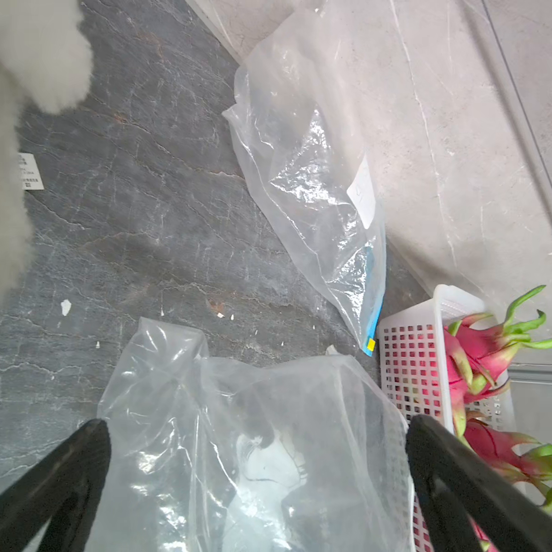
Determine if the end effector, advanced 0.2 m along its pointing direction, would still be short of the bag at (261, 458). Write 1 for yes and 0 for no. 0
